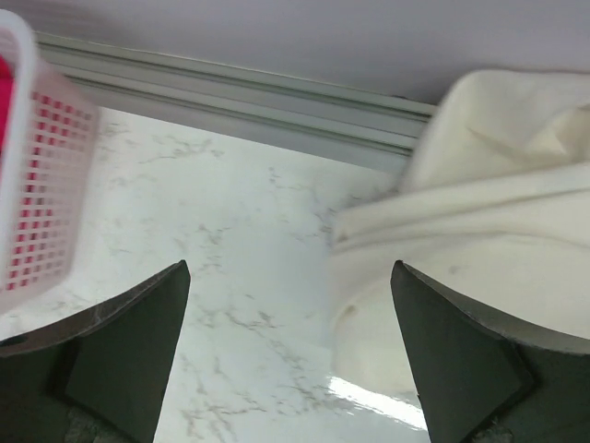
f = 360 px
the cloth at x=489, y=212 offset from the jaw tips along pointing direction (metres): 0.066
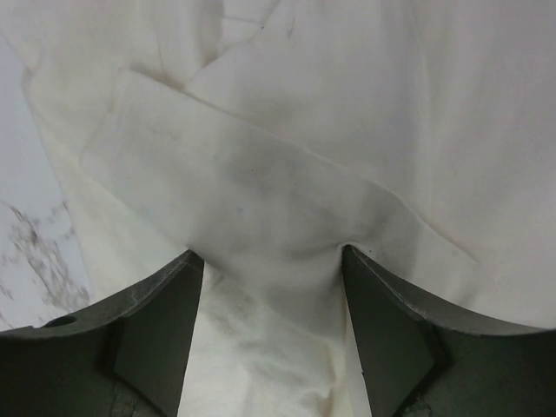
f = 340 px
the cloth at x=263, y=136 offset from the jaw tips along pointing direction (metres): 0.032
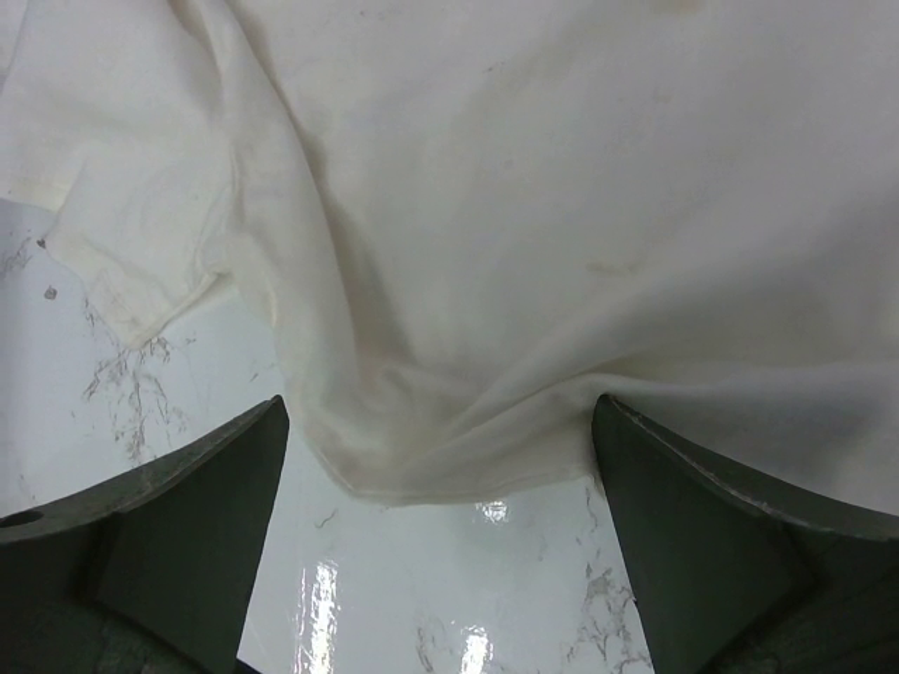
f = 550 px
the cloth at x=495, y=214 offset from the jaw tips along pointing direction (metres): 0.052
